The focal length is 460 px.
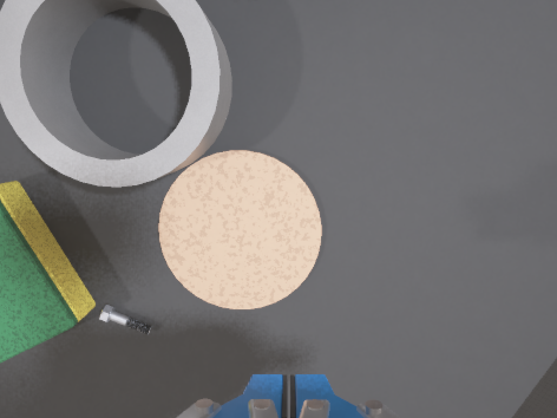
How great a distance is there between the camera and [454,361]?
0.28 meters

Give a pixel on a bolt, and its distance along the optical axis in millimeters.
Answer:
(123, 320), 271 millimeters

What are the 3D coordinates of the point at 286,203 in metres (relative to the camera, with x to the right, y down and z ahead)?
(0.004, -0.003, 0.261)

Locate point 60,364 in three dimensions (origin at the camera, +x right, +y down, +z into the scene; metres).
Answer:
(-0.137, 0.097, 0.285)

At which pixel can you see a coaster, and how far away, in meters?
(240, 229), 0.264 meters

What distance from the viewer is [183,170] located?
0.863 feet

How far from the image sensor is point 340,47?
251 millimetres

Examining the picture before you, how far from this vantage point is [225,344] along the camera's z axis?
0.28 m

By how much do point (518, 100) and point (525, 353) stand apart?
151 mm

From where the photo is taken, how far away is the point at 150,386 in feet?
0.94

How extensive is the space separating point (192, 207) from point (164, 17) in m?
0.10

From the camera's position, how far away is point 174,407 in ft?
0.95

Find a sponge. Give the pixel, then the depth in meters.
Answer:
[0, 270], 0.242 meters

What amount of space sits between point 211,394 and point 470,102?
0.758ft

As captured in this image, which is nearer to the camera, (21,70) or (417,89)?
(21,70)

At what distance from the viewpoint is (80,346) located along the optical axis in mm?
282

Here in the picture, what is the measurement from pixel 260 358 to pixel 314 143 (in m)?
0.14

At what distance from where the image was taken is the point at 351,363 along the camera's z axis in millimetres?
282
